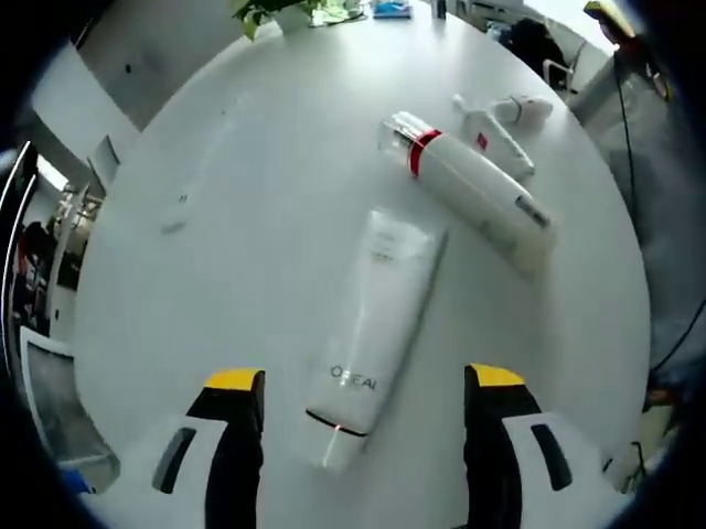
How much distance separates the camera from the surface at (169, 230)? 22.5 cm
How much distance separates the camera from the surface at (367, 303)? 15.7 cm
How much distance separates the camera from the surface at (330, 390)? 12.6 cm
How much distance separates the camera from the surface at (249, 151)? 23.9 cm
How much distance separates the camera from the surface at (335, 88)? 26.1 cm
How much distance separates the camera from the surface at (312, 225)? 18.6 cm
